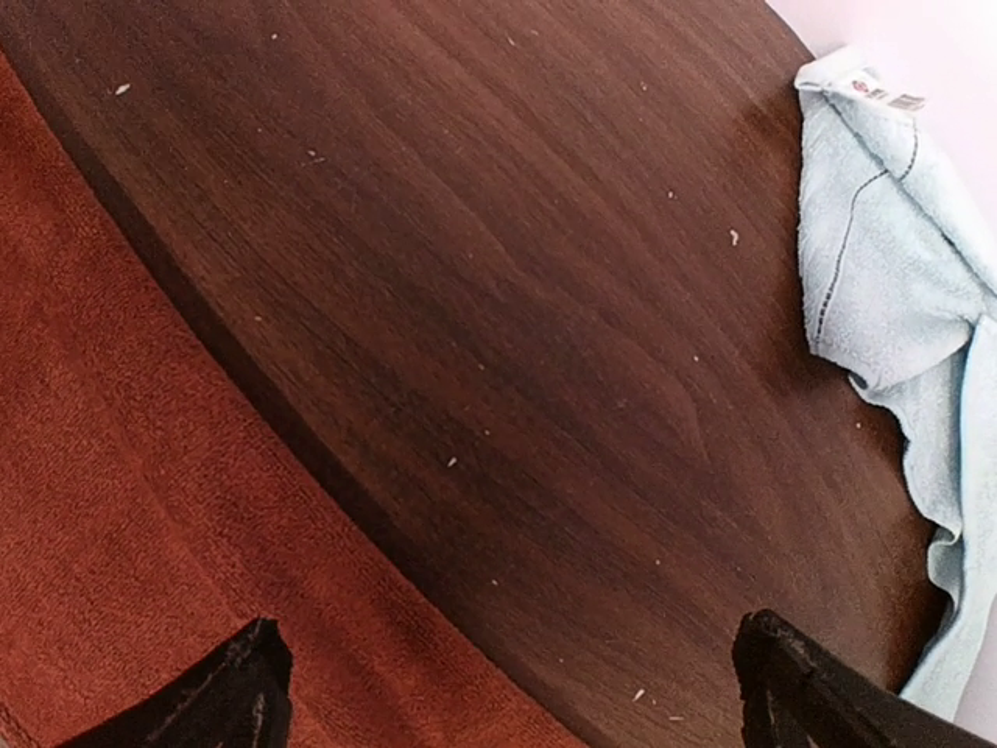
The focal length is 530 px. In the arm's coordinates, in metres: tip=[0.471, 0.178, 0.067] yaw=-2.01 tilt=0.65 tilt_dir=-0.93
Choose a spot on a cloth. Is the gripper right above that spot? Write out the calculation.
Cloth: pixel (898, 250)
Where the gripper would land: (453, 590)
Offset right in the picture ≈ 0.229 m
Offset up in the picture ≈ 0.132 m
Picture right, in the arm's axes = (cos(yaw), sin(yaw)) = (cos(-2.01), sin(-2.01)) = (-0.425, -0.905)
Picture up, in the arm's axes = (-sin(yaw), cos(yaw)) = (0.905, -0.425)
Move = offset right × picture right + offset up × picture up = 0.229 × (-0.425, -0.905) + 0.132 × (0.905, -0.425) = (0.022, -0.263) m
Goal = tip + move = (0.471, 0.178) + (0.022, -0.263) = (0.493, -0.085) m
Length of the move = √(0.022² + (-0.263)²) = 0.264 m
Lined up (within 0.02 m)? 0.264 ≥ 0.02, so no
